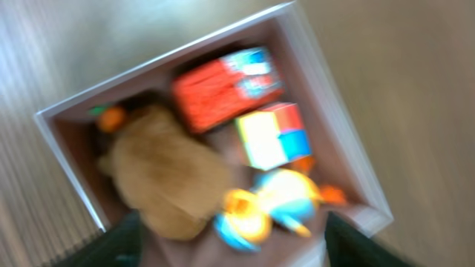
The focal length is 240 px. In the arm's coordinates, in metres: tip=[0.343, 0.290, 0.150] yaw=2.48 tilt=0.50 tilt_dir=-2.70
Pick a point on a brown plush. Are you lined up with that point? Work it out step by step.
Brown plush: at (172, 174)
Spot straight below the gripper: (206, 179)
Offset right in the image ≈ -0.026 m
Offset up in the image ≈ 0.005 m
Image right, in the arm's axes = (cos(yaw), sin(yaw)) = (cos(2.48), sin(2.48)) = (-0.789, 0.614)
Image up, in the arm's axes = (-sin(yaw), cos(yaw)) = (-0.614, -0.789)
Move = offset right × image right + offset up × image up = -0.026 × (-0.789, 0.614) + 0.005 × (-0.614, -0.789) = (0.017, -0.020) m
Goal = tip + move = (0.343, 0.290) + (0.017, -0.020) = (0.360, 0.270) m
Distance to move = √(0.017² + (-0.020)²) = 0.026 m
Lined up (within 0.02 m)? 0.026 ≥ 0.02, so no
